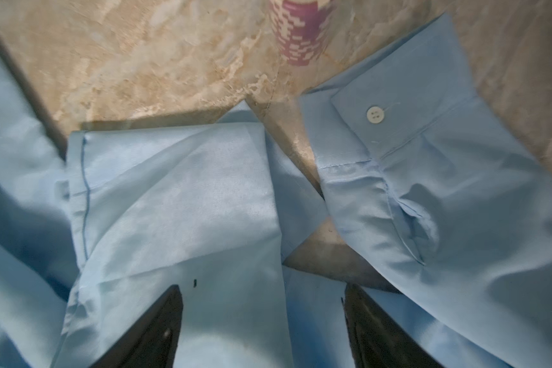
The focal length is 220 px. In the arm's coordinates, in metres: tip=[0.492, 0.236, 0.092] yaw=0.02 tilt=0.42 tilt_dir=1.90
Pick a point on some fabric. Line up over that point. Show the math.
Fabric: at (442, 198)
Spot straight below the gripper: (273, 232)
Error right in the picture: about 0.117 m
Error up in the picture: about 0.031 m
Picture right, in the arm's axes = (cos(yaw), sin(yaw)) = (cos(0.02), sin(0.02)) = (1.000, 0.020)
Picture up, in the arm's axes = (-sin(yaw), cos(yaw)) = (-0.020, 1.000)
Move = error right * picture right + error up * picture up = 0.117 * (1.000, 0.020) + 0.031 * (-0.020, 1.000) = (0.116, 0.033) m
New position = tip + move = (0.492, 0.236) + (0.116, 0.033) = (0.608, 0.269) m
Distance to move = sqrt(0.116^2 + 0.033^2) = 0.121 m
Lined up already (within 0.02 m)? 0.121 >= 0.02, so no
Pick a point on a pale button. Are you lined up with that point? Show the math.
Pale button: at (376, 115)
Spot straight below the gripper: (273, 232)
Error right in the picture: about 0.076 m
Error up in the picture: about 0.085 m
Picture right, in the arm's axes = (cos(yaw), sin(yaw)) = (cos(0.02), sin(0.02)) = (1.000, 0.020)
Picture up, in the arm's axes = (-sin(yaw), cos(yaw)) = (-0.020, 1.000)
Move = error right * picture right + error up * picture up = 0.076 * (1.000, 0.020) + 0.085 * (-0.020, 1.000) = (0.074, 0.087) m
New position = tip + move = (0.492, 0.236) + (0.074, 0.087) = (0.566, 0.323) m
Distance to move = sqrt(0.074^2 + 0.087^2) = 0.114 m
Lined up (within 0.02 m)? 0.114 >= 0.02, so no
